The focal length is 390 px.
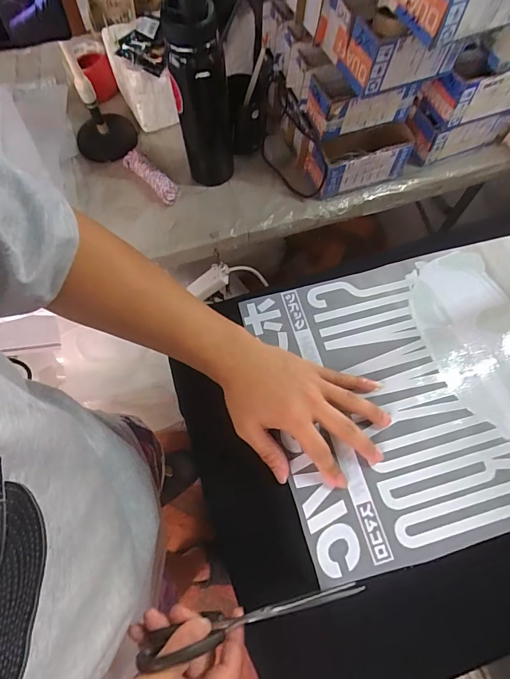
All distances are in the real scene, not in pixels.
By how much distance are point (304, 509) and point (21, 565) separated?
0.763 ft

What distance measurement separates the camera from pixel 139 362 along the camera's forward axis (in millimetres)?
887

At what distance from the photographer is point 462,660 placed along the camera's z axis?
325 mm

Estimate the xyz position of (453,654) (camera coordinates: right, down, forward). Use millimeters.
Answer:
(167, 264, 326)

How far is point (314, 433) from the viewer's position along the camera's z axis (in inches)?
14.18

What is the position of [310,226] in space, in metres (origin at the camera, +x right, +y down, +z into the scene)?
(0.100, -0.204, 0.698)

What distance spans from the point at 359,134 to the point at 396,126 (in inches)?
2.54

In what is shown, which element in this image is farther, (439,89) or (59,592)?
(439,89)

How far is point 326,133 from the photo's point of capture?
0.613m

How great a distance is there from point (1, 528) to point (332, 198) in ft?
2.126

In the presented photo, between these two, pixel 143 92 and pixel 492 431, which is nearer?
pixel 492 431

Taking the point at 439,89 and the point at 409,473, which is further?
the point at 439,89

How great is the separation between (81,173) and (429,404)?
2.266 feet

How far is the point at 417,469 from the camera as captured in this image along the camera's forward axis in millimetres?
384

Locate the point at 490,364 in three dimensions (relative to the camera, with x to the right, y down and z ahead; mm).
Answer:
(259, 27, 428)

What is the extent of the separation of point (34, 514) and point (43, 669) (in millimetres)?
90

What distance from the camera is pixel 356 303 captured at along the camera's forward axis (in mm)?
452

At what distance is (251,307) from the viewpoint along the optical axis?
1.484ft

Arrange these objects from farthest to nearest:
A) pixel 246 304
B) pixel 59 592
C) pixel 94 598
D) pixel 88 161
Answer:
pixel 88 161
pixel 246 304
pixel 94 598
pixel 59 592

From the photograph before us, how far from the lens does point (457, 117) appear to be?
62.5 centimetres

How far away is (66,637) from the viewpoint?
252mm

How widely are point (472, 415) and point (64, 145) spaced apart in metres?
0.785

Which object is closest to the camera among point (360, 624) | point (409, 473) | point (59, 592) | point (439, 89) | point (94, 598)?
point (59, 592)
